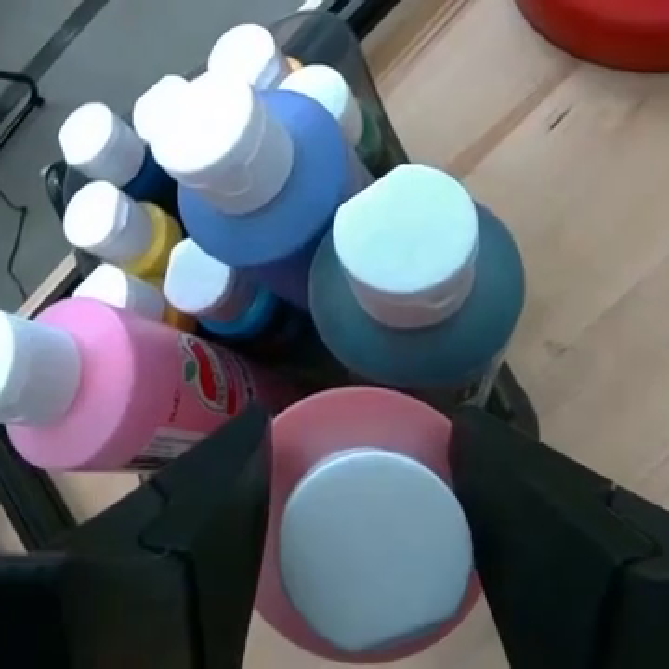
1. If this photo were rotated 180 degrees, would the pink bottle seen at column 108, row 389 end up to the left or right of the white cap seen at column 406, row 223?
right
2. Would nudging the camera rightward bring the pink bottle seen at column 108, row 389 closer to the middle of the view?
no
